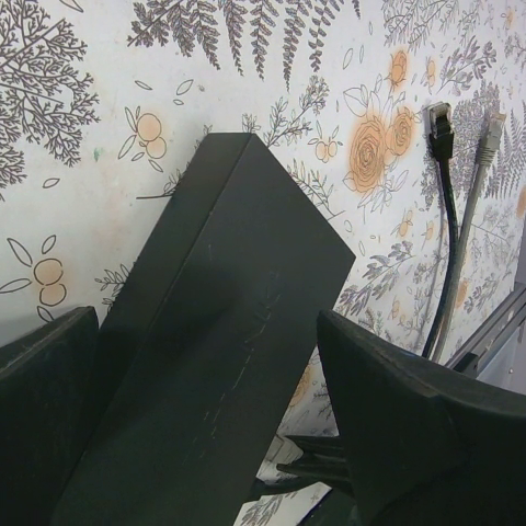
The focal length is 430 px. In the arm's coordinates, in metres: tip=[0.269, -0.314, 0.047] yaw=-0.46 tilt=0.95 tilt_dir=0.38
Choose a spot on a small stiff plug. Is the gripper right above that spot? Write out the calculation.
Small stiff plug: at (442, 134)
Going straight down, the gripper lands at: (201, 317)
Gap right in the image ≈ 0.231 m
Gap up in the image ≈ 0.075 m
Image right, in the arm's axes = (cos(yaw), sin(yaw)) = (cos(-0.46), sin(-0.46)) = (0.896, -0.444)
Image up, in the arm's axes = (-sin(yaw), cos(yaw)) = (0.444, 0.896)
Move = gap right × image right + gap up × image up = 0.231 × (0.896, -0.444) + 0.075 × (0.444, 0.896) = (0.240, -0.035) m
Target = tip + move = (0.269, -0.314) + (0.240, -0.035) = (0.509, -0.349) m
Length of the move = √(0.240² + (-0.035)²) = 0.243 m
Lined up (within 0.02 m)? 0.243 ≥ 0.02, so no
